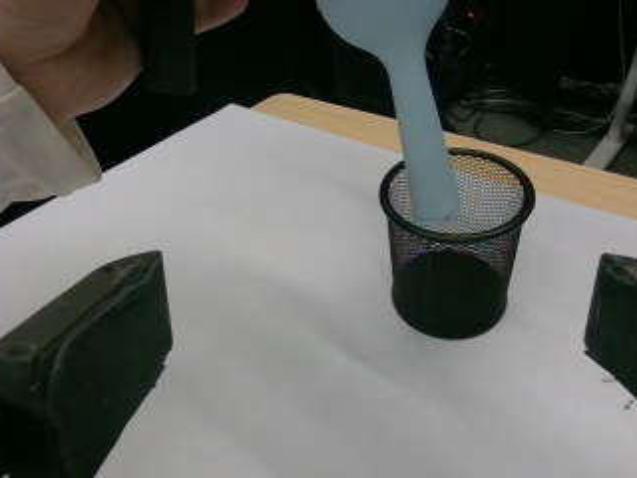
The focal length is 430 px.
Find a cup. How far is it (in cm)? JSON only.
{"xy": [454, 253], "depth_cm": 23.9}
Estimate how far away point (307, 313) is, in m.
0.326
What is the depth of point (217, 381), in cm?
29.2
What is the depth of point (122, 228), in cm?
43.4
